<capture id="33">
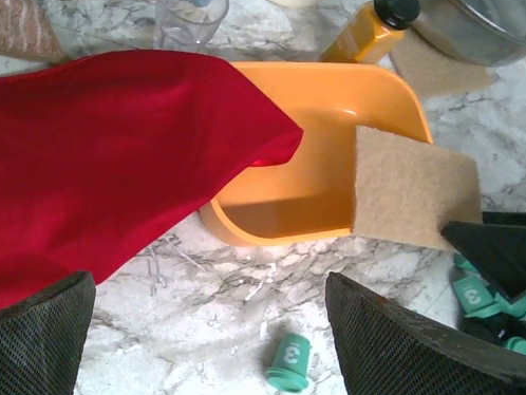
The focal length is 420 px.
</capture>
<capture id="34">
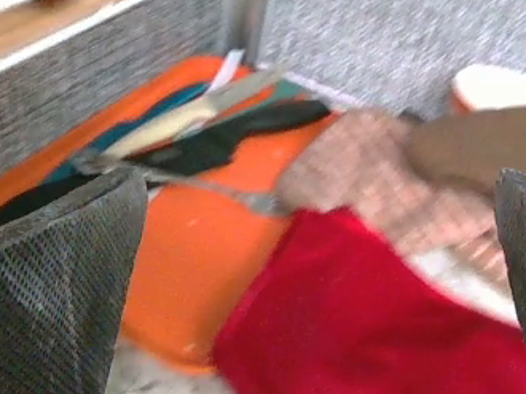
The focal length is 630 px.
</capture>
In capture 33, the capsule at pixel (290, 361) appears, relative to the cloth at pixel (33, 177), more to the right.
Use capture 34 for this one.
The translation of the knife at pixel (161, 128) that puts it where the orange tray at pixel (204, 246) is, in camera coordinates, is 2.0 inches to the right, 3.2 inches down and 3.1 inches back.
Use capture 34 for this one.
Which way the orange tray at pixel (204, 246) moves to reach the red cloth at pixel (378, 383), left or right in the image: right.
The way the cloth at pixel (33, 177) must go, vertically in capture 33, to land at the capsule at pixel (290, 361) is down.
